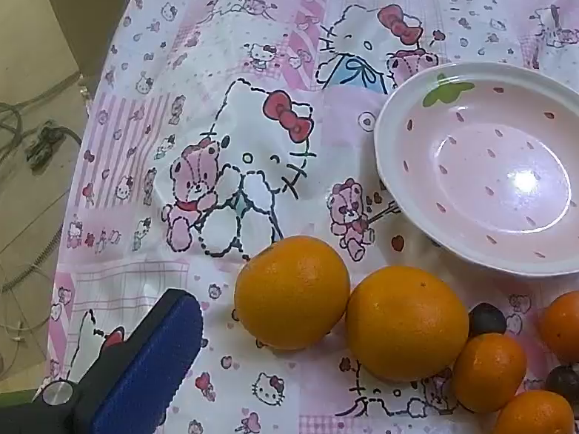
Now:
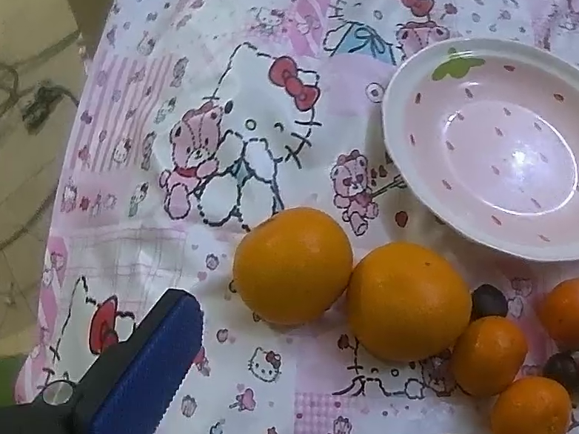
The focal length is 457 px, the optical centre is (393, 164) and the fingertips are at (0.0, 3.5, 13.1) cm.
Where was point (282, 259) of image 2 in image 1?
[281, 285]
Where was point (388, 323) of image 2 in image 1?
[386, 343]
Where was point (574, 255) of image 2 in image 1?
[570, 269]
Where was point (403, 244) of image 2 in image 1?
[399, 267]
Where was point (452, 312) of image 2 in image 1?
[449, 330]
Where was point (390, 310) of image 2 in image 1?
[388, 331]
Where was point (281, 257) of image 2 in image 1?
[280, 283]
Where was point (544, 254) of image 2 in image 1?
[541, 270]
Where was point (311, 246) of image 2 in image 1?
[309, 273]
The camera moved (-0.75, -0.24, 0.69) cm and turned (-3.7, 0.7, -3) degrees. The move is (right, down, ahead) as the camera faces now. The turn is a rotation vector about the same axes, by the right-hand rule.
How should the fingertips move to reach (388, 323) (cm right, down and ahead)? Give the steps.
Match in image 1: (386, 343)
Lens distortion: small
Corrected for the turn = (386, 343) rotated by (3.7, -0.7, 3) degrees = (372, 309)
Disparity in x = 372 - 388 = -16 px
Pixels from centre = 372 - 393 = -21 px
Depth = (focal length * move right - pixels from centre * move ahead) / disparity = (457 * (-0.75) - (-21) * 0.69) / (-16) = (-342.75 - (-14.49)) / (-16) = -328.26 / (-16) = 20.5 cm
Right of the camera: about -0.2 cm
Down from the camera: about 7.4 cm
From the fingertips = (right, down, depth) - fingertips = (-0.2, 7.4, 20.5) - (0.0, 3.5, 13.1) = (-0.2, 3.9, 7.4) cm
Between the fingers? no
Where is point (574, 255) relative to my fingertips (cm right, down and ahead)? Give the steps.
Match in image 1: (570, 269)
Lens distortion: large, but it mostly cancels out here
Corrected for the turn = (570, 269) rotated by (3.7, -0.7, 3) degrees = (556, 247)
Disparity in x = 556 - 574 = -18 px
Pixels from centre = 556 - 393 = 163 px
Depth = (focal length * move right - pixels from centre * move ahead) / disparity = (457 * (-0.75) - 163 * 0.69) / (-18) = (-342.75 - 112.47) / (-18) = -455.22 / (-18) = 25.3 cm
Right of the camera: about 10.7 cm
Down from the camera: about 5.4 cm
From the fingertips = (right, down, depth) - fingertips = (10.7, 5.4, 25.3) - (0.0, 3.5, 13.1) = (10.7, 1.9, 12.2) cm
Between the fingers? no
